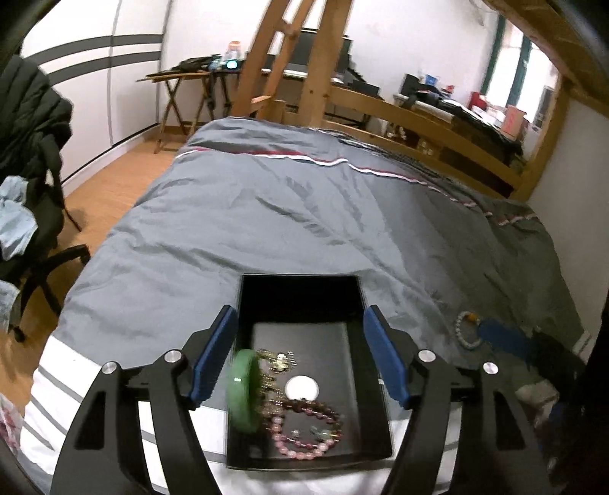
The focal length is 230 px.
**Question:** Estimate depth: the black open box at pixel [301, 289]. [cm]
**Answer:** Estimated at 23.8 cm.

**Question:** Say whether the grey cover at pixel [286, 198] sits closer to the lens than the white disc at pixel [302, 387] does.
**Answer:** no

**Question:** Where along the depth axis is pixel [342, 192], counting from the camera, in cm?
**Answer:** 43.5 cm, roughly.

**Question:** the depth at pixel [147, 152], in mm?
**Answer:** Its depth is about 1609 mm.

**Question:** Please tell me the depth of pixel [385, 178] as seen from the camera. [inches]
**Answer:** 20.5 in, roughly.

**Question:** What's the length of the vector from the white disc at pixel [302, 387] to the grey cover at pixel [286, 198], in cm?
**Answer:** About 28.2 cm apart.

